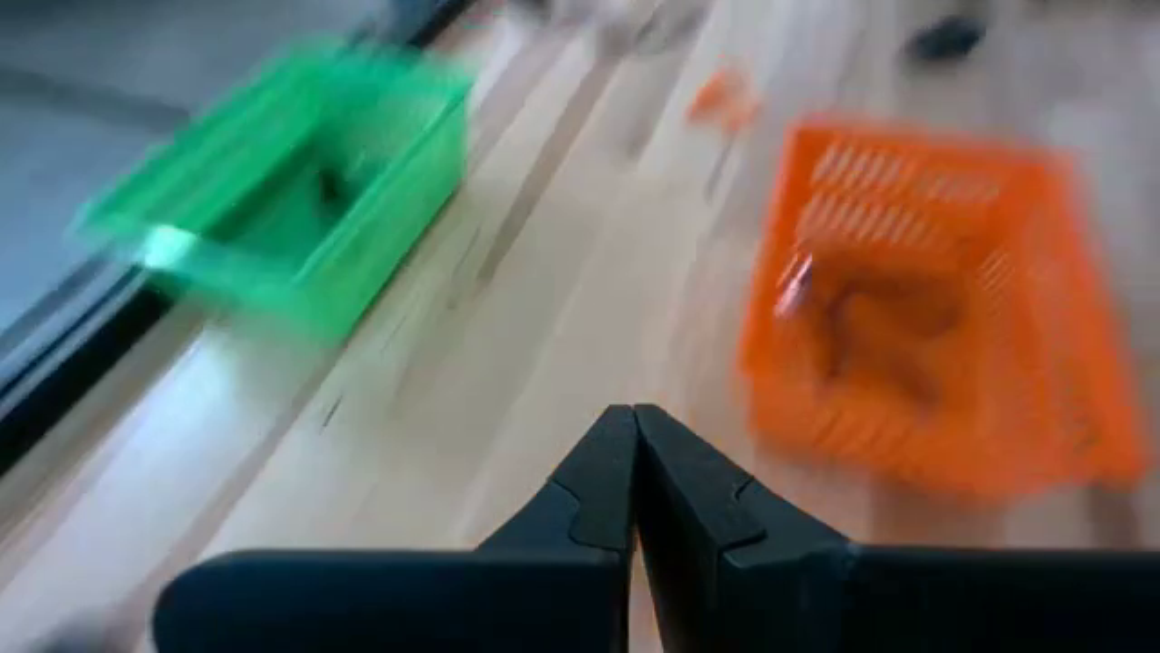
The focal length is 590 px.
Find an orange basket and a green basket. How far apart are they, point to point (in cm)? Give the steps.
Orange basket: at (936, 372), depth ≈ 24.1 cm
Green basket: at (276, 211), depth ≈ 31.1 cm
Difference in the image plane ≈ 32.0 cm
Depth difference = 31.1 - 24.1 = 7.0 cm
Distance = sqrt(difference in the image plane^2 + depth difference^2) = sqrt(32.0^2 + 7.0^2) = 32.8 cm
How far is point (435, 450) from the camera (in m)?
0.229
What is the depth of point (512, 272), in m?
0.286
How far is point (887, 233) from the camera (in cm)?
28.0
